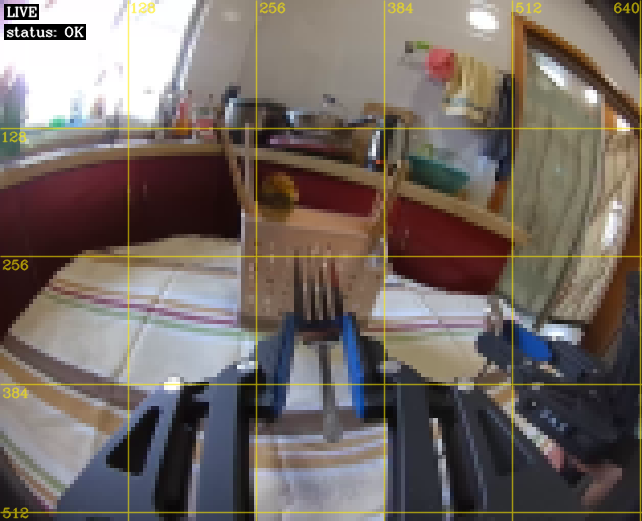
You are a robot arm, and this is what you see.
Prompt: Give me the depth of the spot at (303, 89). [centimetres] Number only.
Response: 120.6

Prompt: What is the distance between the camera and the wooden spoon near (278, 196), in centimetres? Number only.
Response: 22.8

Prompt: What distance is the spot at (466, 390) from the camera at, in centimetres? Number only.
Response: 6.0

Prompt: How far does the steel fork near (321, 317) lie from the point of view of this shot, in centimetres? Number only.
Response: 12.3

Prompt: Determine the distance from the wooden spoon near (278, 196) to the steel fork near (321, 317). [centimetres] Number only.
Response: 14.3

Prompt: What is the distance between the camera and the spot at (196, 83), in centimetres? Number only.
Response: 106.9

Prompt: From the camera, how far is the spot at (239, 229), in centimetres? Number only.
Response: 95.3

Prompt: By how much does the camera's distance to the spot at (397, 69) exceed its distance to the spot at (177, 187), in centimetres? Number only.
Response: 23.4

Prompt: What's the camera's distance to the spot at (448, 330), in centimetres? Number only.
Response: 37.6

